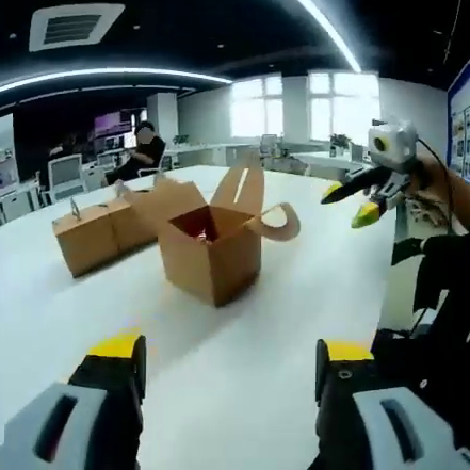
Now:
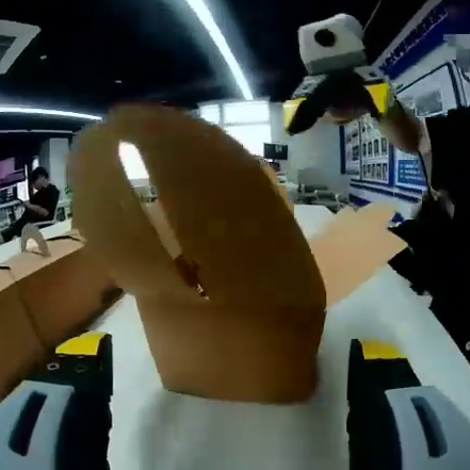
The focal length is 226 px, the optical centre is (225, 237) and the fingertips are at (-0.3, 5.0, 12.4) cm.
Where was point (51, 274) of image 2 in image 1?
[131, 211]
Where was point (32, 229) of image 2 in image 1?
[124, 185]
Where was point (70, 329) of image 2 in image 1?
[136, 244]
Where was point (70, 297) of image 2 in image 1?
[140, 227]
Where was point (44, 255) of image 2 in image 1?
[128, 201]
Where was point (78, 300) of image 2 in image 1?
[143, 229]
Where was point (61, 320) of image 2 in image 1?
[131, 238]
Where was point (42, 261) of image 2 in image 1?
[127, 204]
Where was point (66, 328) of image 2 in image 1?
[133, 243]
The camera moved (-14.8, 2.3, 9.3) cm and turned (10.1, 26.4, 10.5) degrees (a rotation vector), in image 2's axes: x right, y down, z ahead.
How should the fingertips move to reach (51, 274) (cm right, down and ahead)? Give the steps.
In image 1: (131, 211)
Lens distortion: too large to triangulate
Estimated depth: about 15.6 cm
Right of the camera: about -15.6 cm
Down from the camera: about 3.3 cm
Offset = (right, down, depth) - fingertips = (-15.6, 3.3, 15.6) - (-0.3, 5.0, 12.4) = (-15.3, -1.7, 3.2) cm
Between the fingers? no
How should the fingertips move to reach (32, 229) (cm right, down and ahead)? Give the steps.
In image 1: (124, 185)
Lens distortion: too large to triangulate
Estimated depth: about 16.6 cm
Right of the camera: about -19.6 cm
Down from the camera: about -0.8 cm
Offset = (right, down, depth) - fingertips = (-19.6, -0.8, 16.6) - (-0.3, 5.0, 12.4) = (-19.3, -5.8, 4.2) cm
Between the fingers? no
